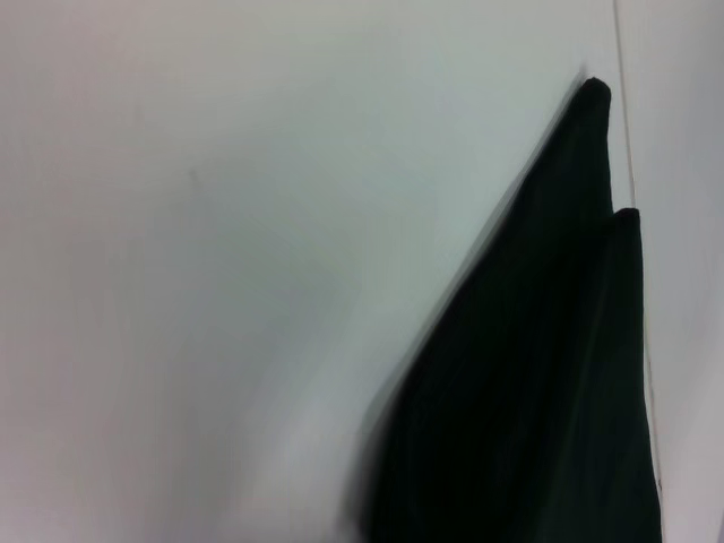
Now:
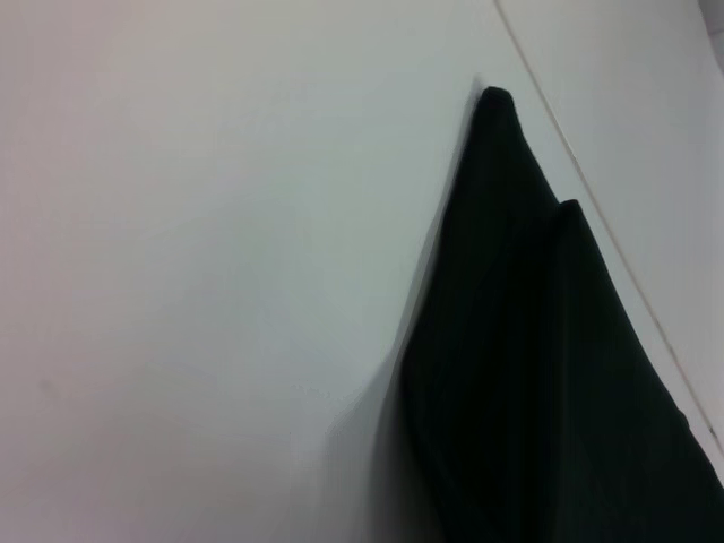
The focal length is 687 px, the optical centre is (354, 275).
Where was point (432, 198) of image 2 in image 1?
[520, 160]
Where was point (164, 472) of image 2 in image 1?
[260, 304]
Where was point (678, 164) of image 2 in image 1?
[706, 225]
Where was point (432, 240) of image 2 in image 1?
[508, 199]
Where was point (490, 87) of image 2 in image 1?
[594, 78]
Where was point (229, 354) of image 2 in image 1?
[334, 224]
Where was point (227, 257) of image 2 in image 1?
[357, 134]
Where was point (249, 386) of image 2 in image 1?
[341, 260]
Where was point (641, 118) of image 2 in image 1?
[692, 168]
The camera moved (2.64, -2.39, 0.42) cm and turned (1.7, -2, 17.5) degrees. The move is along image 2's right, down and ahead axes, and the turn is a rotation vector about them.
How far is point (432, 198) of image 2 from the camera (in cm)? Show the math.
Same point in image 1: (520, 160)
Lens distortion: small
With the camera's turn undone = (520, 160) rotated by (-1.7, 2, -17.5) degrees = (505, 131)
Disparity in x = 505 − 432 = 73 px
Pixels from centre = 505 − 354 = 151 px
Depth = (focal length × move right − pixels from centre × move ahead) ÷ disparity = (687 × 2.64 − 151 × 0.42) ÷ 73 = (1813.68 − 63.42) ÷ 73 = 1750.26 ÷ 73 = 24.0 cm
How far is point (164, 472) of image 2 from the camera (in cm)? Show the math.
Same point in image 1: (260, 304)
Lens distortion: small
With the camera's turn undone = (260, 304) rotated by (-1.7, 2, -17.5) degrees = (300, 347)
Disparity in x = 300 − 164 = 136 px
Pixels from centre = 300 − 354 = -54 px
Depth = (focal length × move right − pixels from centre × move ahead) ÷ disparity = (687 × 2.64 − (-54) × 0.42) ÷ 136 = (1813.68 − (-22.68)) ÷ 136 = 1836.36 ÷ 136 = 13.5 cm
